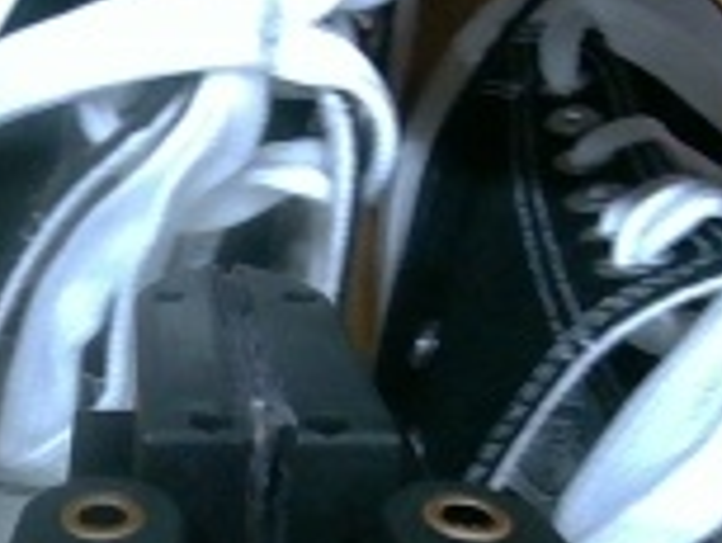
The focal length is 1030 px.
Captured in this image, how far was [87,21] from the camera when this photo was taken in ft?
0.46

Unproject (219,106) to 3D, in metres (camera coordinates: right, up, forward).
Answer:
(-0.019, 0.022, 0.139)

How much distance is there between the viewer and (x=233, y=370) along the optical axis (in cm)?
9.2

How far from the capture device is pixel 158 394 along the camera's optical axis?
0.280 feet

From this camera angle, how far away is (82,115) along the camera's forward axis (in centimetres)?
14.4

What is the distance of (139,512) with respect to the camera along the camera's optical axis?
7.2 centimetres

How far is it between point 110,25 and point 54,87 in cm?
1.2

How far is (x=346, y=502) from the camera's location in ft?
0.27

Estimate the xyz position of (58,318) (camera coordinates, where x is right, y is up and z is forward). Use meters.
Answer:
(-0.042, -0.006, 0.138)

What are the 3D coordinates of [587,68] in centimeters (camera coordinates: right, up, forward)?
(4.2, 3.9, 21.7)

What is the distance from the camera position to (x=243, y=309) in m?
0.11

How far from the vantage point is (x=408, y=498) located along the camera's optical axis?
78 mm

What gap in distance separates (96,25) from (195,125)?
2.0 cm

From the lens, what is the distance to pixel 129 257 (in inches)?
5.51
